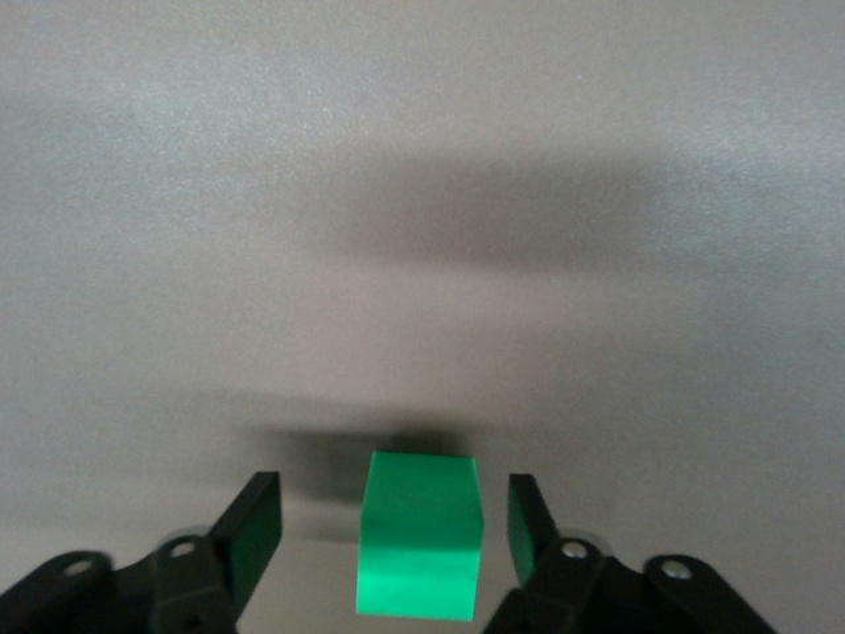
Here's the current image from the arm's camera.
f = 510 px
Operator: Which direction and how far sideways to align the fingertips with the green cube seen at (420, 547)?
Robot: Roughly 9 mm to the right.
